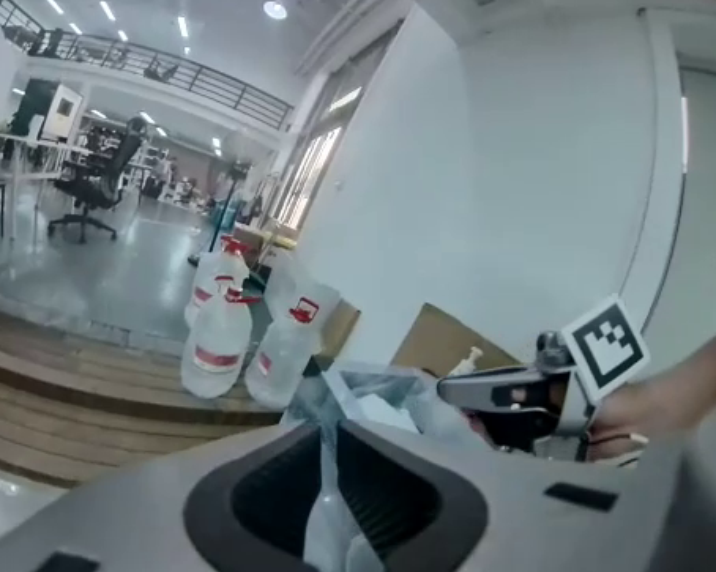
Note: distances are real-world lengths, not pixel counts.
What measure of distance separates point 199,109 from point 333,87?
3.458m

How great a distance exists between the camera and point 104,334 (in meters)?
0.794

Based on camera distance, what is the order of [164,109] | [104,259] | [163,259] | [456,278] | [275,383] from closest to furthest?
1. [456,278]
2. [275,383]
3. [104,259]
4. [163,259]
5. [164,109]

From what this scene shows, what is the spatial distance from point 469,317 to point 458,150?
0.845 metres

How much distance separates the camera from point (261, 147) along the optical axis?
558.5 cm

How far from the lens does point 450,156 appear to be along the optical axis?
1.145 metres

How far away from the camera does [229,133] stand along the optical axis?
16.779ft

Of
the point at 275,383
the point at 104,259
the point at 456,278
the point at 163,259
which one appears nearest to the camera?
the point at 456,278

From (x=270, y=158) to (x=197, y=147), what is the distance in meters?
1.962

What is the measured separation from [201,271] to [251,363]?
59.6 centimetres

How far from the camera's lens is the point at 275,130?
5.580 m

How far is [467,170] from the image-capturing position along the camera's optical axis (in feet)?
3.429

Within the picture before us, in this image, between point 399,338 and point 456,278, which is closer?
point 456,278

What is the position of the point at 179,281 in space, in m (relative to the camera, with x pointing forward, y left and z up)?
(1.644, 1.470, 0.054)

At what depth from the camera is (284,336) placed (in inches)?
42.38

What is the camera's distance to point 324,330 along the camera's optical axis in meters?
1.466

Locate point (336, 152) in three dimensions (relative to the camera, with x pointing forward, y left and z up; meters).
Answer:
(2.321, 0.193, 1.406)

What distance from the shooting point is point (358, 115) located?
2.164 meters

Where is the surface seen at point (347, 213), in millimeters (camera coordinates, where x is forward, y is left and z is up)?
(1787, 71, 555)

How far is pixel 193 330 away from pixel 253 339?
0.621m

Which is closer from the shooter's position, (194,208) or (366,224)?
(366,224)

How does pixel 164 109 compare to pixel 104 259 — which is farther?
pixel 164 109

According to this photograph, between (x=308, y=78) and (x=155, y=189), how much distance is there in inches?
200.64
